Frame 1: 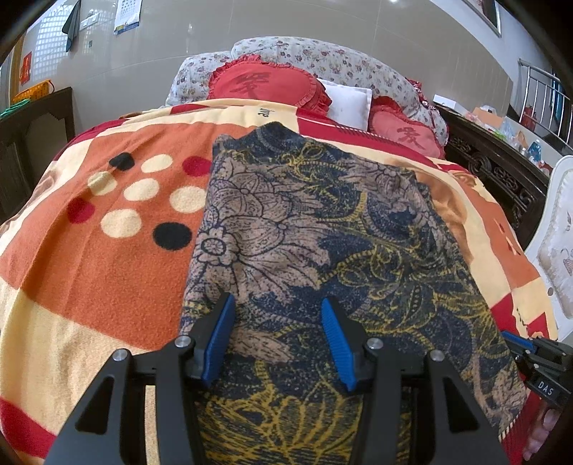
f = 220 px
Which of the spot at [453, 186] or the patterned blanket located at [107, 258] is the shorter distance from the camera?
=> The patterned blanket located at [107, 258], by the look of it.
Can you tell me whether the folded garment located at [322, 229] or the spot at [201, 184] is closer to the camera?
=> The folded garment located at [322, 229] is closer to the camera.
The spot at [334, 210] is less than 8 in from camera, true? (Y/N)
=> Y.
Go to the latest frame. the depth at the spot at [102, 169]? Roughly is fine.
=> Somewhere near 7 in.
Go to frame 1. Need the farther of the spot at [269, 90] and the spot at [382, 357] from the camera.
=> My answer is the spot at [269, 90].
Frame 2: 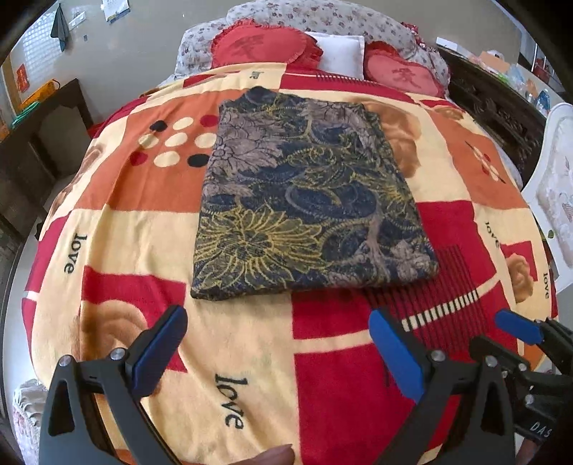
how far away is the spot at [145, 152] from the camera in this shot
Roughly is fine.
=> I'd say 11 in.
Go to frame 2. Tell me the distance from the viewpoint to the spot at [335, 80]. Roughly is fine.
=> Looks like 15 in.
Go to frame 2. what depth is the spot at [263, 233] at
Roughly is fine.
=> Looks like 7 in.
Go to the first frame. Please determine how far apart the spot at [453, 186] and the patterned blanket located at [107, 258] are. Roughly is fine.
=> About 18 in.
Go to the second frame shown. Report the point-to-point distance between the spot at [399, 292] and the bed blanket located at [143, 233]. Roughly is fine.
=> Best guess: 11 in.
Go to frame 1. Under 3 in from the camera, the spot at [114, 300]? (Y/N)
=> N.
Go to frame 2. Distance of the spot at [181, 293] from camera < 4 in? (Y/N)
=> N.
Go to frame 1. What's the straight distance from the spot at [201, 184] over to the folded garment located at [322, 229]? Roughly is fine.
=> I get 5 in.
